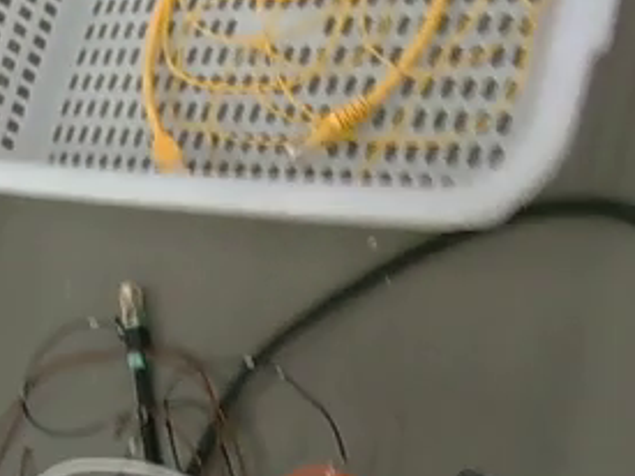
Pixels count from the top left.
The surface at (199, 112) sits 18.8 in from the camera.
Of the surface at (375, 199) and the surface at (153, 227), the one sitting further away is the surface at (153, 227).
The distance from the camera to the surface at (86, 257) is 18.8 in.
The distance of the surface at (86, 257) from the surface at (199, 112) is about 3.8 in.
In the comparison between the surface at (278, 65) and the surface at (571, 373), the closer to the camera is the surface at (571, 373).
